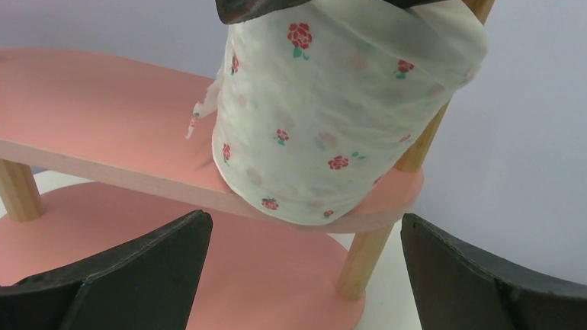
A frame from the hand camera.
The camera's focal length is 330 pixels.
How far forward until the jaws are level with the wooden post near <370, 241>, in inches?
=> 2.5 inches
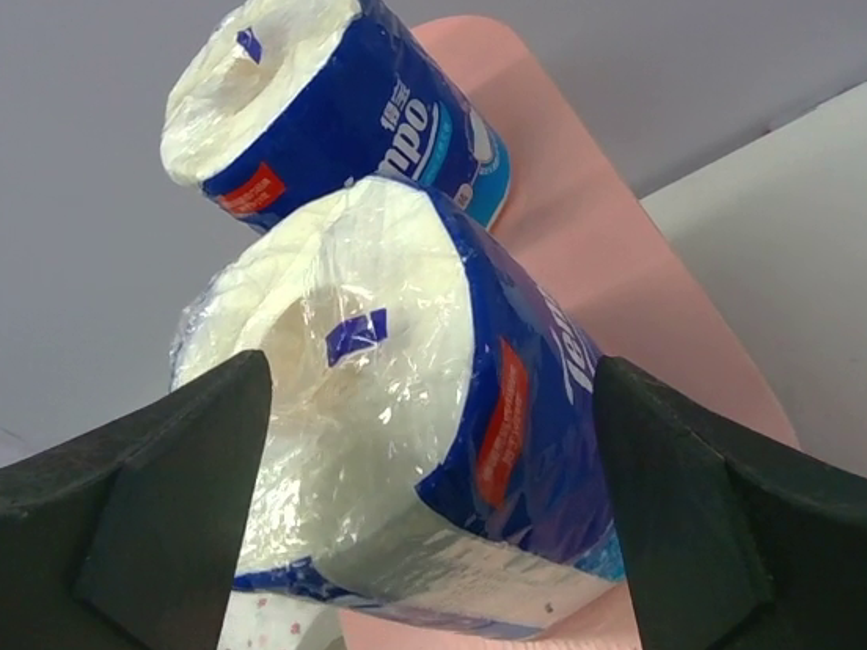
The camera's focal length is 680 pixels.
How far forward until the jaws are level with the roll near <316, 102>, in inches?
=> 4.4 inches
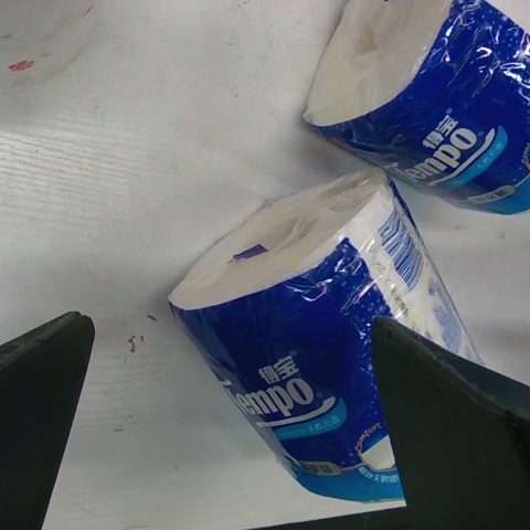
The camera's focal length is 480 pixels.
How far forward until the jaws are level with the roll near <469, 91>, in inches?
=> 3.9 inches
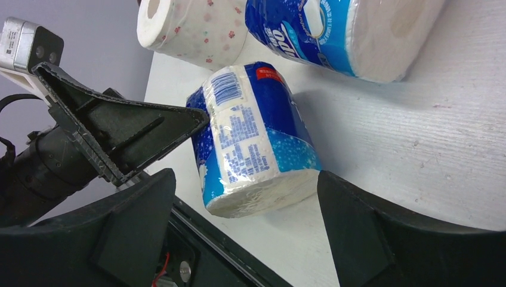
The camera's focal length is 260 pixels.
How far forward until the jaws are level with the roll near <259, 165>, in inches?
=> 1.0 inches
